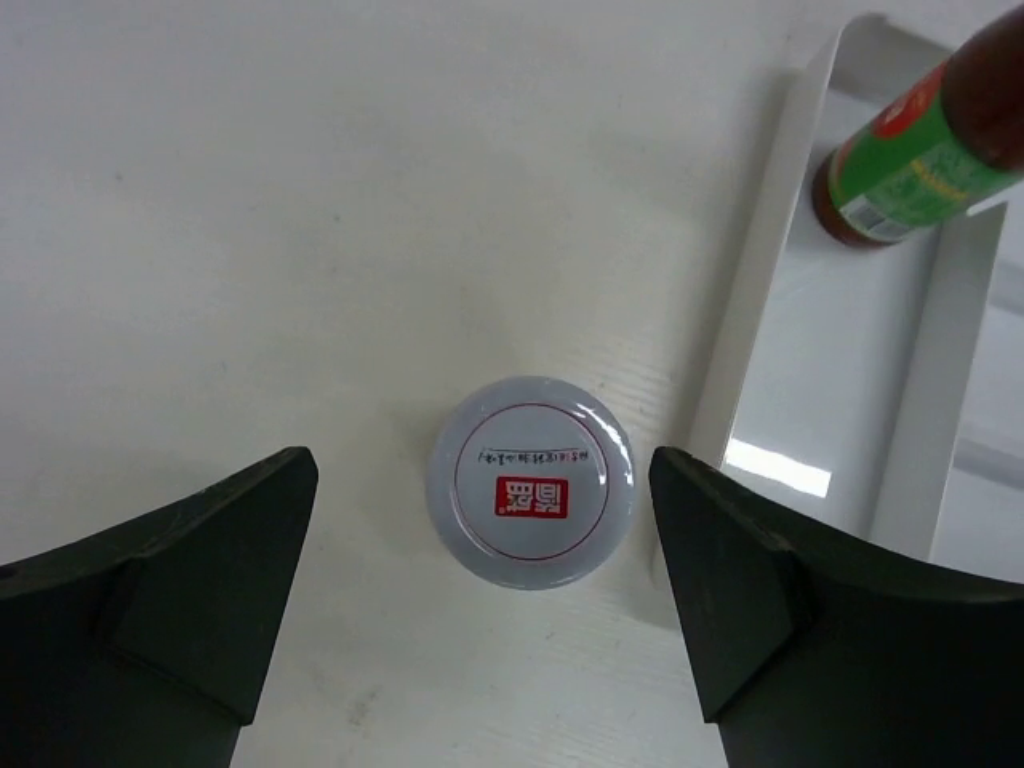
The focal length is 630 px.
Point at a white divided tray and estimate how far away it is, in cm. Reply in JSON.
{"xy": [866, 384], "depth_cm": 28.7}
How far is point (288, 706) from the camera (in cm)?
25.4
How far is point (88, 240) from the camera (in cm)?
27.0
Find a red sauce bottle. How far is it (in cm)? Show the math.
Pixel: (944, 148)
Edges: (905, 94), (989, 195)
Apparent span = √((989 − 905)² + (195 − 94)²) = 131 px
True span ≈ 4.8 cm
Depth = focal length × true span / apparent span = 630 × 4.8 / 131 = 23.1 cm
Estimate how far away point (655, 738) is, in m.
0.26
